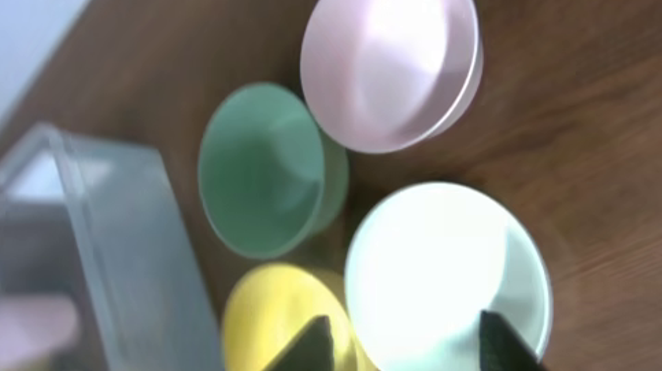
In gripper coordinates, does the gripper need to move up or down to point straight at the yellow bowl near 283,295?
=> It's down in the gripper's frame.
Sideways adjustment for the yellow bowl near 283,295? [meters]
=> It's 0.079 metres to the left.
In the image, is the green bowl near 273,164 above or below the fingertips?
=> In the image, the green bowl near 273,164 is above the fingertips.
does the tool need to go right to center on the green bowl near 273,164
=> No
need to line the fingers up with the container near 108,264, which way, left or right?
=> Left for the container near 108,264.
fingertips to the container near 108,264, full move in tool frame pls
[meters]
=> The TCP reaches the container near 108,264 after a tool-frame translation of 0.217 metres to the left, 0.128 metres down and 0.200 metres forward.
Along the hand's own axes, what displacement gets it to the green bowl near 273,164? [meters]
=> The gripper should go 0.101 metres to the left, 0.071 metres down and 0.258 metres forward.
